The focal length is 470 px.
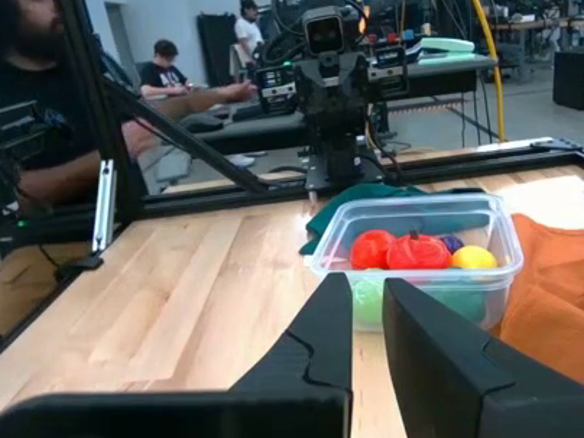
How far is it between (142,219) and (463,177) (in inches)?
20.84

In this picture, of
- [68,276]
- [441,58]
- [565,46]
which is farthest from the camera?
[565,46]

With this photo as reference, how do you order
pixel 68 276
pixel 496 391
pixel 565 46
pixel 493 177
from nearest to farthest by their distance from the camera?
pixel 496 391 → pixel 68 276 → pixel 493 177 → pixel 565 46

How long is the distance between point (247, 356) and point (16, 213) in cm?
62.9

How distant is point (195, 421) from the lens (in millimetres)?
37

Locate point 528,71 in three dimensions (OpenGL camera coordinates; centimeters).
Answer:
(263.3, 164.2, -510.8)

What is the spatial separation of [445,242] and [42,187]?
2.199 ft

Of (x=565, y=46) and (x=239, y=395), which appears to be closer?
(x=239, y=395)

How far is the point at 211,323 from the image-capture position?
46.8cm

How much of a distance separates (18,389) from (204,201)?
0.418 metres

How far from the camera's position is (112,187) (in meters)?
0.751

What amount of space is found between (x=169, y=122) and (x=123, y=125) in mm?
78

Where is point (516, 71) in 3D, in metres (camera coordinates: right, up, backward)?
(2.547, 1.670, -5.203)

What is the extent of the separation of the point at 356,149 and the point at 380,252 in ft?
1.131

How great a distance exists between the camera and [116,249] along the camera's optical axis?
2.287 ft

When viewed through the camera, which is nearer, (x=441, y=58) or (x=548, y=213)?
(x=548, y=213)

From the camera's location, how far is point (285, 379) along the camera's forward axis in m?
0.062

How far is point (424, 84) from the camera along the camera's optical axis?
1002 millimetres

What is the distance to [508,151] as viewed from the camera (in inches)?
30.64

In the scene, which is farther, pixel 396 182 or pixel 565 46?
pixel 565 46

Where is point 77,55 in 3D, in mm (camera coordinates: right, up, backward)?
(-309, 236, -693)

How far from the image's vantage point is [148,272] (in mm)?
603

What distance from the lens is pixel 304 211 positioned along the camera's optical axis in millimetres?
711
